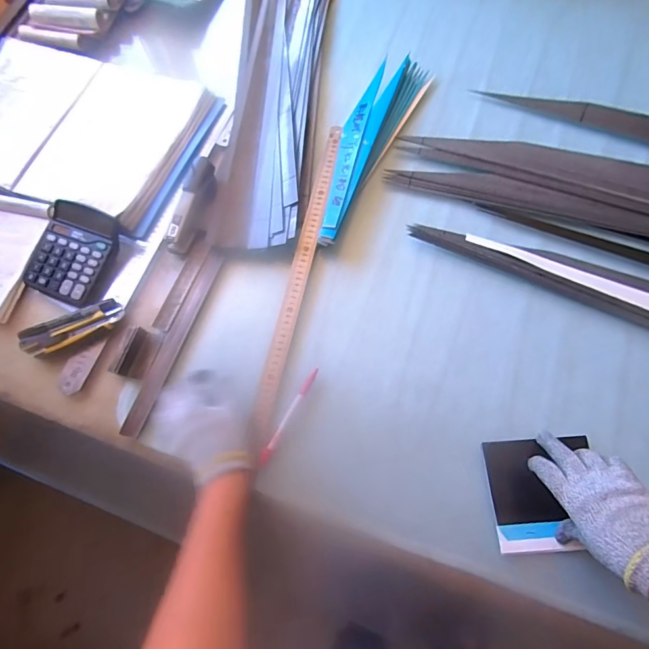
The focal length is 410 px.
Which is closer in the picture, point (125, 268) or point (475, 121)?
point (125, 268)

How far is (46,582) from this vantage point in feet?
4.08

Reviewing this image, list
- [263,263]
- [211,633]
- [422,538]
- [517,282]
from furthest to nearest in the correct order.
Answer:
1. [263,263]
2. [517,282]
3. [422,538]
4. [211,633]

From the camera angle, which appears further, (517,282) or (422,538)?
(517,282)

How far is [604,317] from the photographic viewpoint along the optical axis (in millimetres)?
558

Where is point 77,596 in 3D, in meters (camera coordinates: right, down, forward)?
(-0.751, 0.829, 1.239)

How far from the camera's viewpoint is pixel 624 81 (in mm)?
749

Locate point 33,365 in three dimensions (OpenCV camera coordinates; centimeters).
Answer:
(-42.2, 5.9, 58.9)

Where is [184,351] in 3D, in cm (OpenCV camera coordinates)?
(-20.2, 3.9, 58.8)

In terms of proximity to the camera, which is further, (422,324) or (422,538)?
(422,324)

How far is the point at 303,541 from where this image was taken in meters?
0.51

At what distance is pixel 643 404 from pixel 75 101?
1.06 meters

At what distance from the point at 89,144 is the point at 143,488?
26.39 inches

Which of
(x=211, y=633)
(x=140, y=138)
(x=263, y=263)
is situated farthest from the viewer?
(x=140, y=138)

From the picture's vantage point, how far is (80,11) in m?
0.84

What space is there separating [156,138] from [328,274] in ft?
1.76

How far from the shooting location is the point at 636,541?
377 millimetres

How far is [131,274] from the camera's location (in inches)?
25.28

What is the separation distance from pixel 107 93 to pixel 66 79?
0.274 feet

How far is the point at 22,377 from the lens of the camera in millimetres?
594

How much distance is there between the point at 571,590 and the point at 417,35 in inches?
37.23

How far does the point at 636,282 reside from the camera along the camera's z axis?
0.57m

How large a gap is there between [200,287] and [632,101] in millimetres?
835
